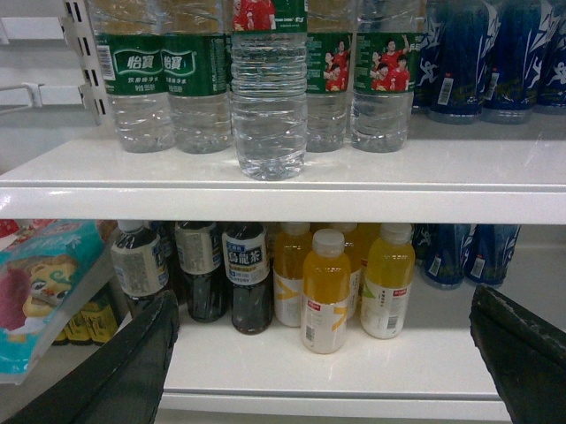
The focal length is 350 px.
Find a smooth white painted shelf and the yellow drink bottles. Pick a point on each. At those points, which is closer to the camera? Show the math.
Smooth white painted shelf: at (291, 191), depth ≈ 30.8 cm
Yellow drink bottles: at (325, 292), depth ≈ 45.5 cm
Depths: 30.8 < 45.5
Closer to the camera: smooth white painted shelf
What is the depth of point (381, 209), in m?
0.311
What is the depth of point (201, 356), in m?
0.512
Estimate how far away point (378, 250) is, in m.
0.480
